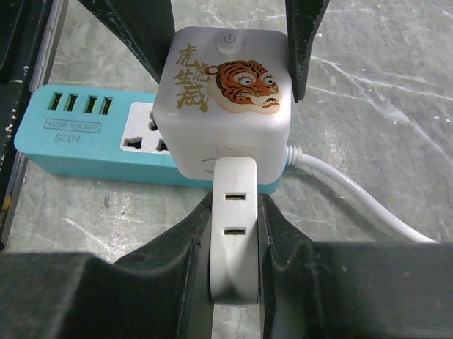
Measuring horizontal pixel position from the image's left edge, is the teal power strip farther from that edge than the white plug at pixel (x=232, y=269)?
No
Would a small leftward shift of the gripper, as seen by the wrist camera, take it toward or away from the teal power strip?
Toward
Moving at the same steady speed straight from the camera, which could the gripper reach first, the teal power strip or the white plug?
The white plug
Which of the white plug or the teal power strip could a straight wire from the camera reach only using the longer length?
The teal power strip
